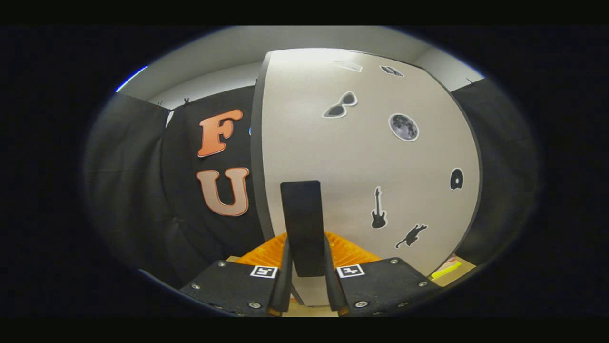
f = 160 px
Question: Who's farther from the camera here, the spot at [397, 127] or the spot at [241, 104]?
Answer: the spot at [241, 104]

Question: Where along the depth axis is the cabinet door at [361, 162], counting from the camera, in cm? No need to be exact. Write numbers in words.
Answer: sixteen centimetres

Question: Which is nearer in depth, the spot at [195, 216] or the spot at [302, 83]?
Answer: the spot at [302, 83]

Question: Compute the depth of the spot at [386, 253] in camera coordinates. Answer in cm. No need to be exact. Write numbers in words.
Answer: sixteen centimetres

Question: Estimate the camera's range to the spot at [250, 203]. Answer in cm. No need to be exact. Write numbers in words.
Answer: seventy-one centimetres

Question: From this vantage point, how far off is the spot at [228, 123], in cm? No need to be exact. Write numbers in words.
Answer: seventy-three centimetres

